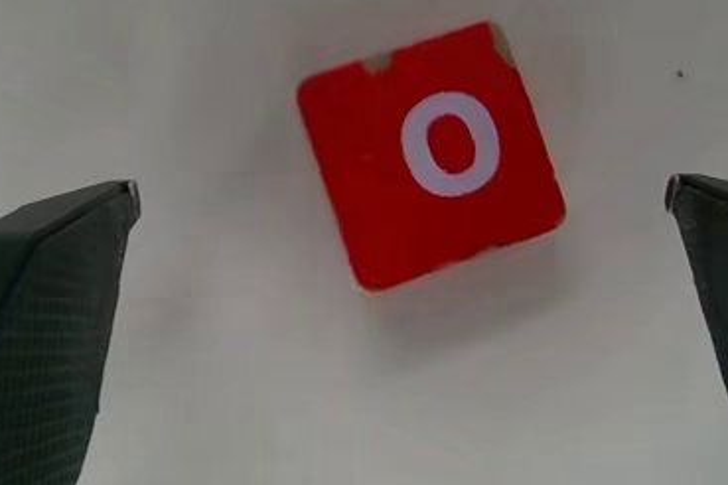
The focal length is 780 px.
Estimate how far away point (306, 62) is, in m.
0.117
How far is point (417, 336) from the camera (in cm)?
11.1
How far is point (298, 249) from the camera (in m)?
0.111
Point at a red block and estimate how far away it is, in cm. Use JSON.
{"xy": [431, 150], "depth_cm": 11.1}
